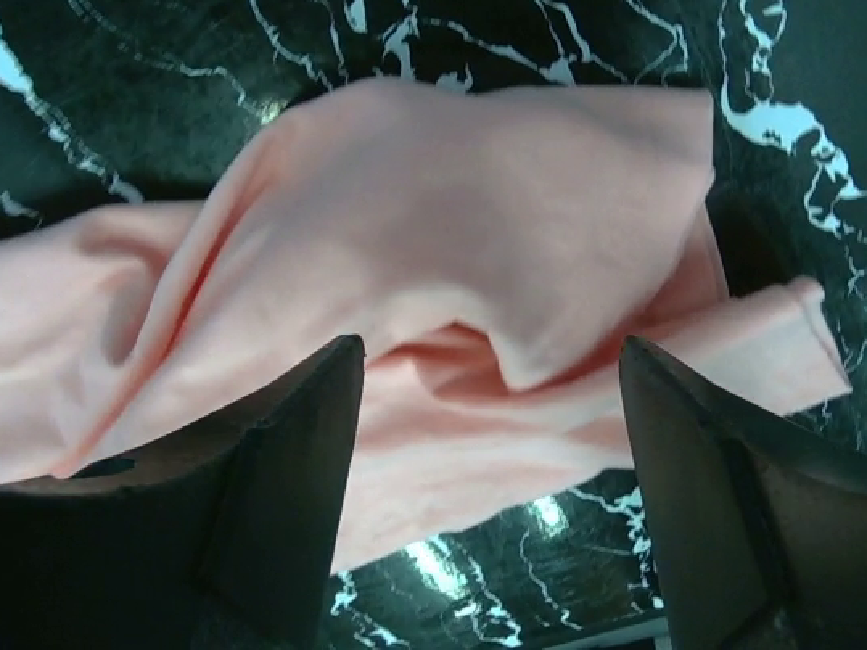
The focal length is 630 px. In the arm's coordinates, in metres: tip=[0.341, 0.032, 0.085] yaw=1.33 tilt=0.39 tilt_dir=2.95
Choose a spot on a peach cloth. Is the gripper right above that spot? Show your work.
Peach cloth: pixel (493, 235)
Going straight down, the gripper lands at: (493, 274)
Offset right in the picture ≈ 0.000 m
Offset up in the picture ≈ 0.010 m
Picture right, in the arm's axes = (cos(yaw), sin(yaw)) = (cos(1.33), sin(1.33)) = (0.238, 0.971)
Picture up, in the arm's axes = (-sin(yaw), cos(yaw)) = (-0.971, 0.238)
Move = offset right × picture right + offset up × picture up = 0.000 × (0.238, 0.971) + 0.010 × (-0.971, 0.238) = (-0.010, 0.002) m
Target = tip + move = (0.341, 0.032) + (-0.010, 0.002) = (0.331, 0.034) m
Length of the move = √((-0.010)² + 0.002²) = 0.010 m
Lined up (within 0.02 m)? 0.010 < 0.02, so yes
